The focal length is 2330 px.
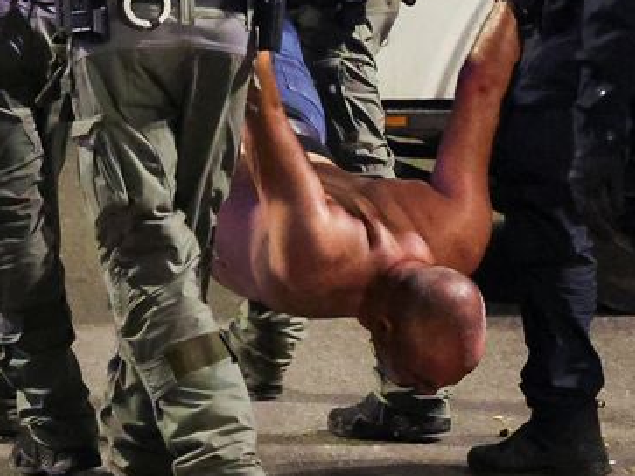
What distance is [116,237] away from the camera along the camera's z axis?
5603 millimetres

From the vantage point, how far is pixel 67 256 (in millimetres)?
9646

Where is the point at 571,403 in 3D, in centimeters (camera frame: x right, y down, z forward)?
(69, 45, 637)

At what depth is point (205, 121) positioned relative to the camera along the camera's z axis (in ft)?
18.5

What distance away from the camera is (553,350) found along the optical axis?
6377mm

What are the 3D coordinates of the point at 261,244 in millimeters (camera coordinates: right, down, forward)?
(-143, 16, 5980)

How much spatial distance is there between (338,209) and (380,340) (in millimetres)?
356

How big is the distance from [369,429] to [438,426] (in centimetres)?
20

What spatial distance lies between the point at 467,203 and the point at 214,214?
0.76 m

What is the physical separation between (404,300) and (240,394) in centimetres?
56

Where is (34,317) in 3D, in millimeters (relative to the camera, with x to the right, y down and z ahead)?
(-778, 218, 6428)

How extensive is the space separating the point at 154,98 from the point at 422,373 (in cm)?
103

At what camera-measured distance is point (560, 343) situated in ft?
20.9

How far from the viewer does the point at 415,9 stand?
865 centimetres

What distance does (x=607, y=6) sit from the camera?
4.72 metres

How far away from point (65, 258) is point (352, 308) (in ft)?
12.4

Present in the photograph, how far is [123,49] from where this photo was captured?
5528 millimetres

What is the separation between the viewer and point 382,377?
22.2ft
